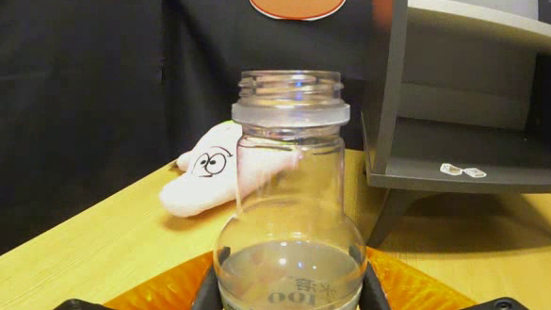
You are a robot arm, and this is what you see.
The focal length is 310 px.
What distance is the soft toy from the camera at? Use a full sentence.
Looking through the camera, the soft toy is about 36.5 cm away.
What distance separates the spot at pixel <75, 107> from the spot at pixel <255, 260>? Use a full sentence.
Measured point to point, the spot at pixel <75, 107> and the spot at pixel <255, 260> are 73.1 cm apart.
Distance of the spot at pixel <89, 297> from the lens? Use a full sentence.
The depth of the spot at pixel <89, 297> is 21.8 cm.
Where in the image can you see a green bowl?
I don't see any green bowl in this image.
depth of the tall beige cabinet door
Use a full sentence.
I can't spot any tall beige cabinet door.
Locate the worktop and estimate the distance from the camera (cm).
<74, 251>, 27.7 cm
Where in the image do you see a bottle, and how far from the camera (in cm)?
<289, 251>, 9.7 cm
